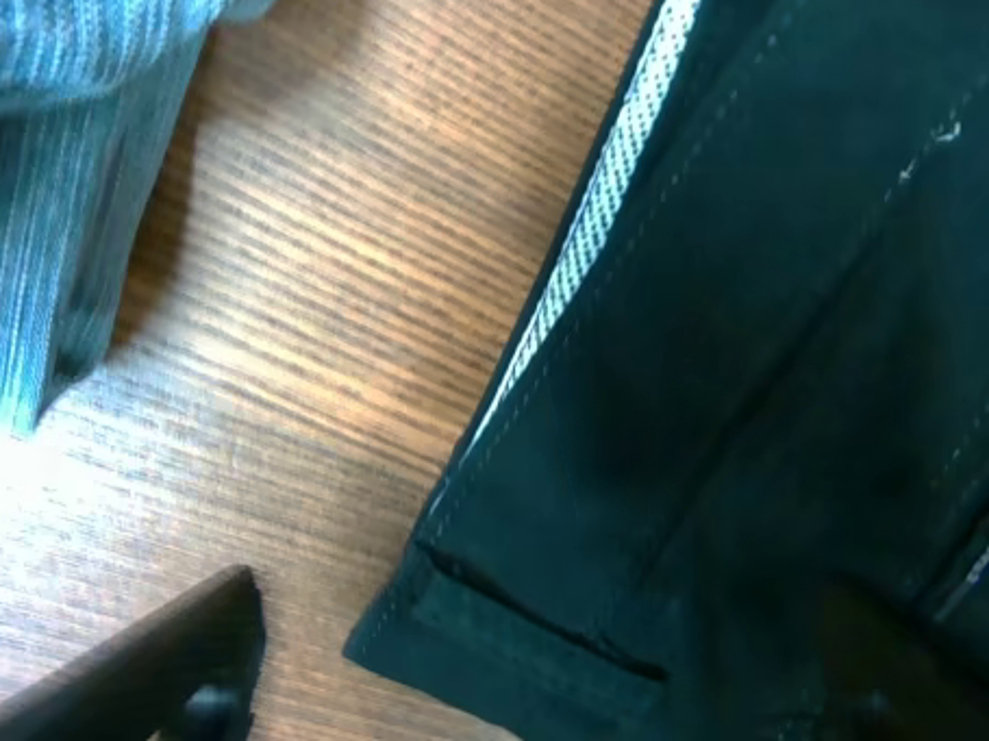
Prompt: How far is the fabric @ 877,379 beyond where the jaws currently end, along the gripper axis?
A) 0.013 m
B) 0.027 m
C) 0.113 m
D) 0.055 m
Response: D) 0.055 m

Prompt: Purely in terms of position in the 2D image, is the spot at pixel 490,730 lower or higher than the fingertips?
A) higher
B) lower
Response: B) lower

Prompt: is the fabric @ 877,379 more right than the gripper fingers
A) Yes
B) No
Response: A) Yes

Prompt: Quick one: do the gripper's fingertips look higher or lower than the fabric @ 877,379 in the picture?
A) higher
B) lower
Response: B) lower

